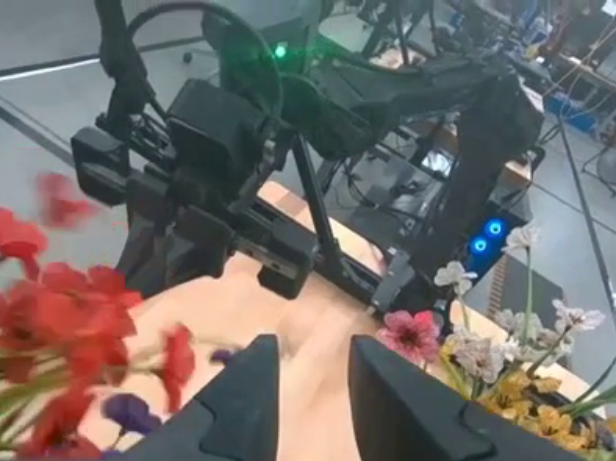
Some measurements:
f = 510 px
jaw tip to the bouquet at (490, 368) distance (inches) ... 11.1
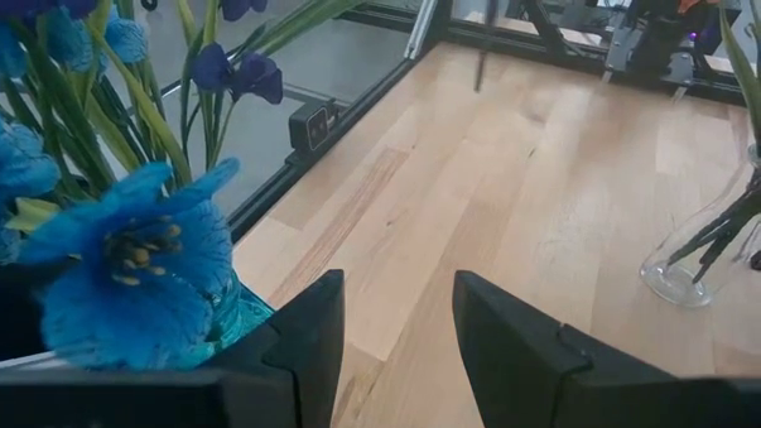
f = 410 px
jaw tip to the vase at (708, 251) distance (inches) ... 15.0
